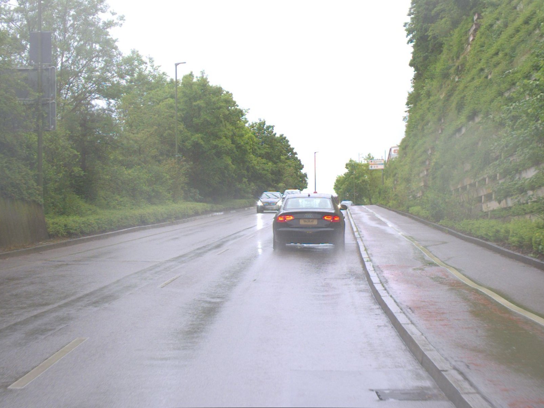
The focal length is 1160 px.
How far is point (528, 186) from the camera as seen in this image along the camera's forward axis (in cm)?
2826

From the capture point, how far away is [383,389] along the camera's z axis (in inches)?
357

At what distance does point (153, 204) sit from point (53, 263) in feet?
81.9

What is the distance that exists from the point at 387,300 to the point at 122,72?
82.6ft

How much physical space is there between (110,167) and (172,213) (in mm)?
7956

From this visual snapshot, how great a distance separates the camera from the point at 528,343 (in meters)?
10.5

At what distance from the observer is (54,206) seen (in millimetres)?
32979

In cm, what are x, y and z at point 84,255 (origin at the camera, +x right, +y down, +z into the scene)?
(-410, 113, 2548)

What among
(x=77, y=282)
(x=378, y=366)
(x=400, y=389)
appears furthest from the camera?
(x=77, y=282)

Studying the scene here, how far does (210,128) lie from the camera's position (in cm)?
7110

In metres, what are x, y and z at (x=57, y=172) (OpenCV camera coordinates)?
(-6.10, -0.88, 33.14)

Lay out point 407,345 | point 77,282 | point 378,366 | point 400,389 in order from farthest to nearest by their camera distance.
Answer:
point 77,282 → point 407,345 → point 378,366 → point 400,389

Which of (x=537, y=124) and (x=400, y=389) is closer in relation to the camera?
(x=400, y=389)

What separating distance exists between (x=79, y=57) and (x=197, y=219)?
46.8 ft

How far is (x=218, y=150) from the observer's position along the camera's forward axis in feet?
231

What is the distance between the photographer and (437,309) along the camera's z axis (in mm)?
13584

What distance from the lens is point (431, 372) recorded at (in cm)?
967

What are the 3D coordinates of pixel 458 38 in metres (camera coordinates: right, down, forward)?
(12.35, -10.83, 77.07)

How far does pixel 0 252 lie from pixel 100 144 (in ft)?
51.1

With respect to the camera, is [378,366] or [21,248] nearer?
[378,366]

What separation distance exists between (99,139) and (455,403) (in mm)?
32611

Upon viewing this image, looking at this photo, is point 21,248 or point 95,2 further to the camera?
point 95,2

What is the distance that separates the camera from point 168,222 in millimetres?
45505
